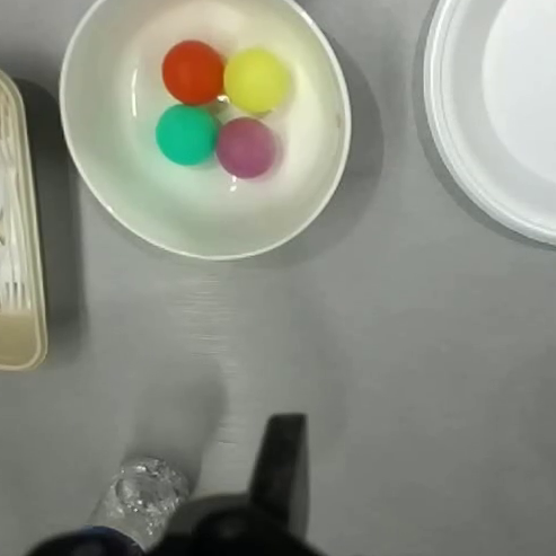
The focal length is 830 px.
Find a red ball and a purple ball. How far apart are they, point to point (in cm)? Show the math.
Red ball: at (194, 72), depth: about 51.4 cm
Purple ball: at (247, 147), depth: about 53.0 cm
Gap in the image plane: about 5.2 cm
Depth gap = 53.0 - 51.4 = 1.6 cm
Total distance = sqrt(gap in the image plane^2 + depth gap^2) = sqrt(5.2^2 + 1.6^2) = 5.4 cm
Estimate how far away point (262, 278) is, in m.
0.614
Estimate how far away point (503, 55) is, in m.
0.531
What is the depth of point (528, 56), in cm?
53.0
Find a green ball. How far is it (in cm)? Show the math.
Location: (187, 135)
Opposite edges: (156, 129), (216, 141)
Size in the image = sqrt((216 - 156)^2 + (141 - 129)^2) = 61 px
True size: about 3.8 cm
Depth = focal length * true size / size in the image = 830 * 3.8 / 61 = 51.7 cm
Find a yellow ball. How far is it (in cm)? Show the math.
Location: (256, 81)
Opposite edges: (226, 96), (288, 65)
Size in the image = sqrt((288 - 226)^2 + (96 - 65)^2) = 69 px
True size: about 4.3 cm
Depth = focal length * true size / size in the image = 830 * 4.3 / 69 = 51.7 cm
